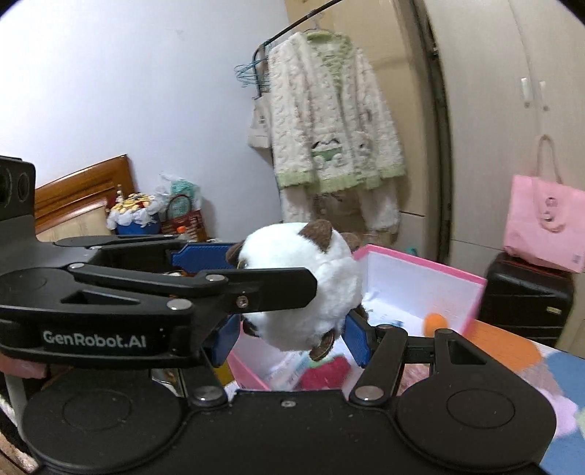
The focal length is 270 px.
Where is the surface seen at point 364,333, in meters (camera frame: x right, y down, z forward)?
(0.034, 0.035, 0.114)

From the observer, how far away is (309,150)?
2.916 feet

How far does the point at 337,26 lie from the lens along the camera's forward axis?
1011 mm

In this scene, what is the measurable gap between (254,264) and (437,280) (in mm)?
322

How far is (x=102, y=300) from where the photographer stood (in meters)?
0.069

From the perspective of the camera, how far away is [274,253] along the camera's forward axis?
13.4 centimetres

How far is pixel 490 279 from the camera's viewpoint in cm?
70.5

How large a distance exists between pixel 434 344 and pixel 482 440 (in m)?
0.055

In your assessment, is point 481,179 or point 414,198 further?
point 414,198

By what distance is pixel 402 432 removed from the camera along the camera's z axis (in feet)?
0.134

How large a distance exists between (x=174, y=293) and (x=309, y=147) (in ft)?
2.960

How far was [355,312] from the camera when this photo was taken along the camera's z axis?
136mm

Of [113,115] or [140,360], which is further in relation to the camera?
[113,115]

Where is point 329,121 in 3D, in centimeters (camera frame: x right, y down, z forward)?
(14.9, -47.4, 89.1)

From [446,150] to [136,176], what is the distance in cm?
139.3

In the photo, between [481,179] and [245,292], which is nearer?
[245,292]

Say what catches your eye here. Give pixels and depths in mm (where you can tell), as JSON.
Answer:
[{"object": "orange ball", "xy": [434, 321], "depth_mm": 349}, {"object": "black suitcase", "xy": [523, 296]}, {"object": "red plush", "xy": [325, 372], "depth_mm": 303}, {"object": "colourful blanket", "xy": [512, 350], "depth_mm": 287}, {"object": "pink bag", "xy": [544, 226]}, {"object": "open pink box", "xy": [421, 262], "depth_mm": 369}]

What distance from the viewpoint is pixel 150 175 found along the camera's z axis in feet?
3.911
